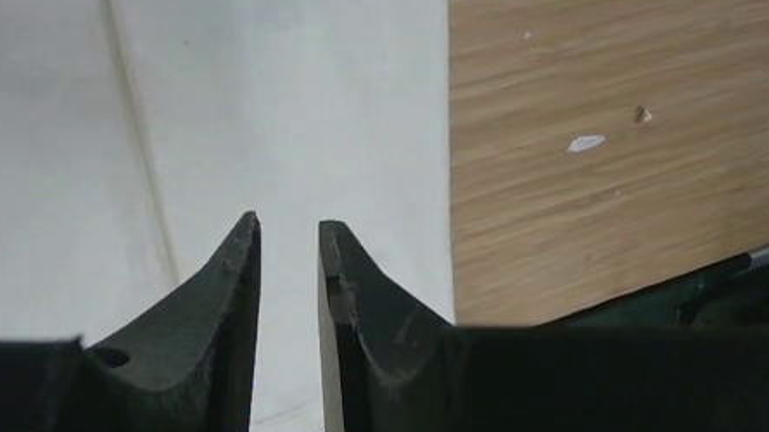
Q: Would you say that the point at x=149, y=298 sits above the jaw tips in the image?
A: no
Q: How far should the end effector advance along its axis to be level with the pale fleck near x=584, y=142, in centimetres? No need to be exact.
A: 10
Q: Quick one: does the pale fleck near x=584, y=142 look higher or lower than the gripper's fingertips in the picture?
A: higher
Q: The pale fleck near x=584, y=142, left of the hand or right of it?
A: right
